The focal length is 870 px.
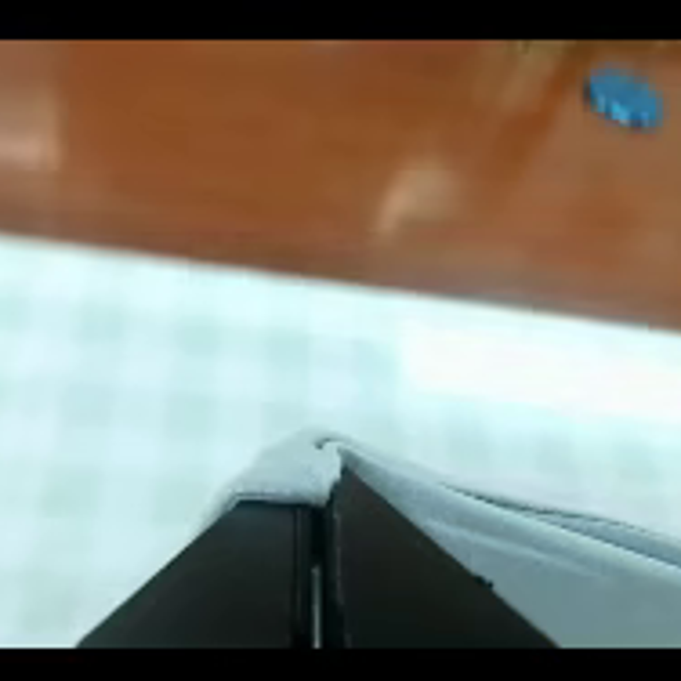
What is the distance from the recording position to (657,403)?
802 mm

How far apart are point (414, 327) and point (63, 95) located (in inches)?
15.99

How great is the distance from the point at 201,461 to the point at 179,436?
0.03 metres

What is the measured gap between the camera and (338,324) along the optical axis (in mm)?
765

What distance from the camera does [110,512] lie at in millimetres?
610

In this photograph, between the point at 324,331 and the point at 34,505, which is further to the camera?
the point at 324,331

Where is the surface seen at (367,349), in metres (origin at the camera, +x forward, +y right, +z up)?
(0.756, 0.024, -0.008)

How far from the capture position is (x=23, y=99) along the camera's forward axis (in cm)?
82.5

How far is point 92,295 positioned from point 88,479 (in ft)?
0.55

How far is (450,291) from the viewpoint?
0.82 meters

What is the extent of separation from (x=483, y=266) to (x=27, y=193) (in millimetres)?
425

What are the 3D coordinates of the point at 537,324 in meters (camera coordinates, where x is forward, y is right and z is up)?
(0.825, 0.186, 0.015)

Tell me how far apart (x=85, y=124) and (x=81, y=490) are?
1.245ft

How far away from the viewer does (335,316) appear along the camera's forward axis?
767mm

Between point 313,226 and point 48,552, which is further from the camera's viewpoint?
point 313,226

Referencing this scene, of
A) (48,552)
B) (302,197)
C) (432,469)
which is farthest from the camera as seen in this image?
(302,197)

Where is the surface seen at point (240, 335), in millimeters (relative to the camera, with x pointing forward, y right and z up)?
(731, -84, 5)

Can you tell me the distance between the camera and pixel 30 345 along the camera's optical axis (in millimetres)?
674

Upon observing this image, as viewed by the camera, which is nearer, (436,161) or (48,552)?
(48,552)

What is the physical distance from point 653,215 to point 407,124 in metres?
0.29

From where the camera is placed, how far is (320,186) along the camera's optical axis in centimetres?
85.6

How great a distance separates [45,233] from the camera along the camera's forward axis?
74.1 centimetres

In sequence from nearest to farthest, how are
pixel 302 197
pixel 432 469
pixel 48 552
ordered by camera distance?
pixel 48 552 < pixel 432 469 < pixel 302 197
